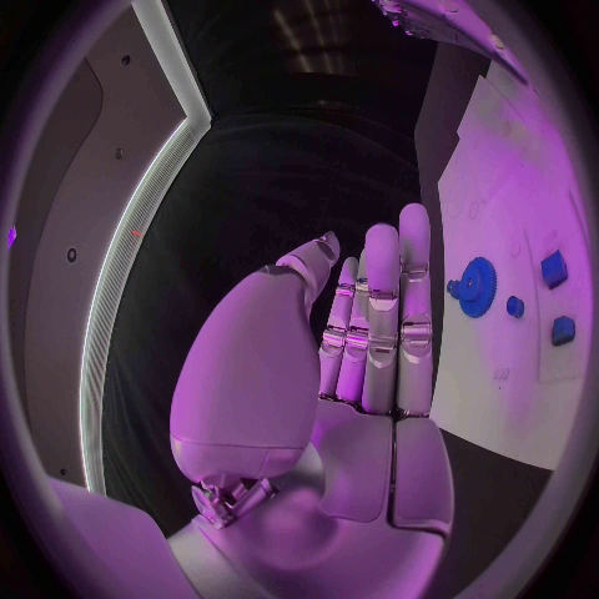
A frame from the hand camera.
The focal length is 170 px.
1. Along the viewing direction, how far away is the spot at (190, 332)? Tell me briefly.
Depth: 29.0 inches.
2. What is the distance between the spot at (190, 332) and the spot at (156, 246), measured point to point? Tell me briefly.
Close to 24.0 inches.
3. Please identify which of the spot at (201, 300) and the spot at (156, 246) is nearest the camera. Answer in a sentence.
That would be the spot at (201, 300).
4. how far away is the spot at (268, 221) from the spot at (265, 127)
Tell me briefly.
approx 24.0 inches
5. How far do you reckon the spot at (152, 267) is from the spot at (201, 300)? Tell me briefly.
Roughly 20.4 inches.
